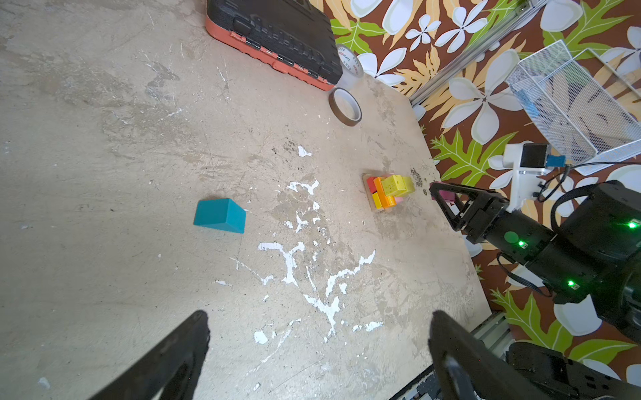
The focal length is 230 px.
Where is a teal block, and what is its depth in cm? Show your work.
Position in the image: (221, 214)
Edges: (218, 229), (224, 199)
Size in pixels = √((224 - 218)² + (229 - 199)²) = 31 px
Real size ≈ 3.3 cm
Depth = focal length · real size / size in pixels = 230 · 3.3 / 31 = 24.5 cm
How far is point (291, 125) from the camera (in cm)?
41.3
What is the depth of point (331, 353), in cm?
30.1
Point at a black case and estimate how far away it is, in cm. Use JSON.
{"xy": [283, 25], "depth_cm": 41.1}
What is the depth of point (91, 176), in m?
0.221
